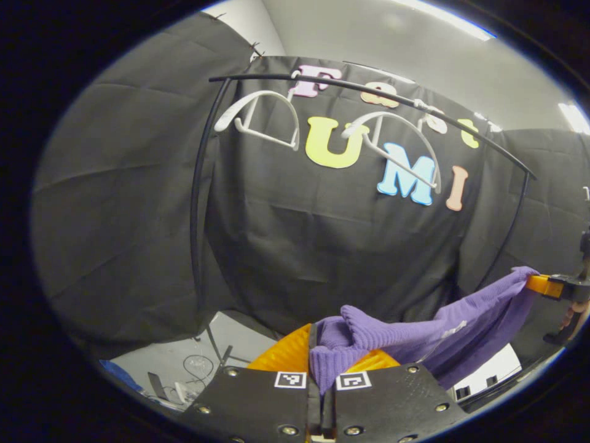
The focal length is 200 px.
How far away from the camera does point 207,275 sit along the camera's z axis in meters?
1.040

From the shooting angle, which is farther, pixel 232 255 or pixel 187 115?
pixel 232 255

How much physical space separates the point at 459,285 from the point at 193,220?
4.917ft

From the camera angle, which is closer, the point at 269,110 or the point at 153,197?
the point at 153,197

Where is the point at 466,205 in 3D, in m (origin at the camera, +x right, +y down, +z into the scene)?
(1.030, -0.117, 0.851)

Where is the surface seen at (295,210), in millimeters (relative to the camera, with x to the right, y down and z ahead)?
(1, -64, 971)

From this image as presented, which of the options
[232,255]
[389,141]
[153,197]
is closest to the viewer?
[153,197]

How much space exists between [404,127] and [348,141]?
34.8 centimetres

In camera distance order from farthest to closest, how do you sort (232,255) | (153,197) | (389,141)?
(232,255) > (389,141) > (153,197)

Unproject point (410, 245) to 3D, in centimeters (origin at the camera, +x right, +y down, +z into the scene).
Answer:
(63.0, 14.8, 93.8)

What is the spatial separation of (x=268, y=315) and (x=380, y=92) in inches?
51.63

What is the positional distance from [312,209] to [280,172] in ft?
0.870

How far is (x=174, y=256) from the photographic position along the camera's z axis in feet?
2.832

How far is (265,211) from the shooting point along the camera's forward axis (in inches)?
39.04

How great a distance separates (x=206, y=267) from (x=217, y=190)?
1.639ft

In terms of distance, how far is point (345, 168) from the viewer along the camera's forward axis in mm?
915

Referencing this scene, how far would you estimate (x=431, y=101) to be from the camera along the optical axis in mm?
763

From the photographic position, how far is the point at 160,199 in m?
0.738

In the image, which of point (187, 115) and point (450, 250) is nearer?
point (187, 115)

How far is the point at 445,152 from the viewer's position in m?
0.788

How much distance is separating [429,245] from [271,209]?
36.51 inches

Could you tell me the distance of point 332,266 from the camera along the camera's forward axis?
0.989 m

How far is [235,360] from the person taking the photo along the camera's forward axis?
0.771 meters
